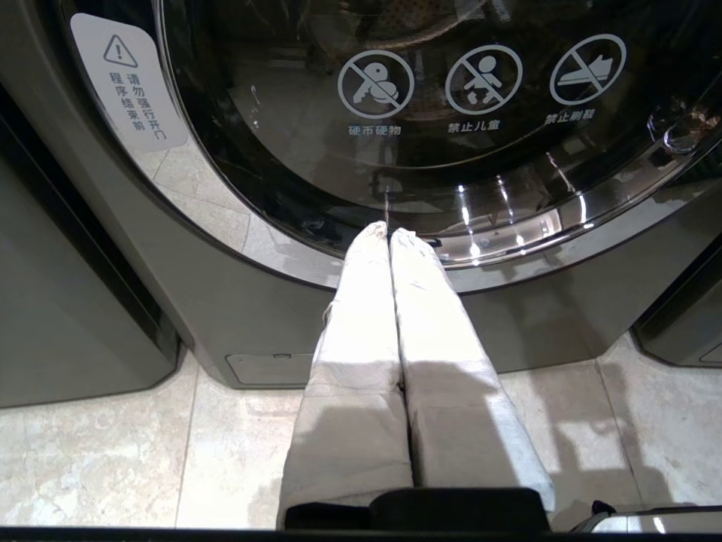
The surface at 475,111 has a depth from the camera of 365mm.
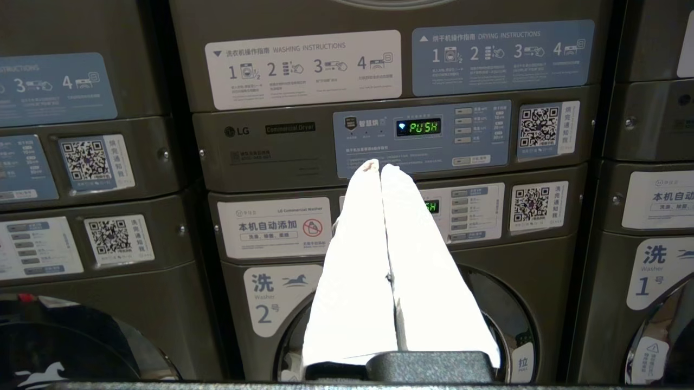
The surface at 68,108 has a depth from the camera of 523mm.
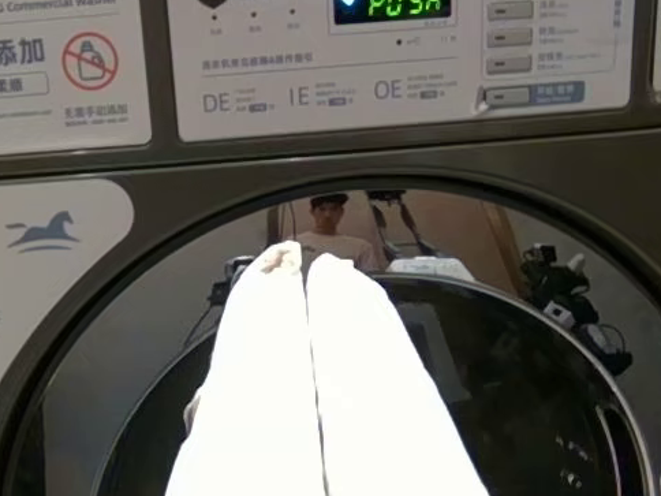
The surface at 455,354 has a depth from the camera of 621mm.
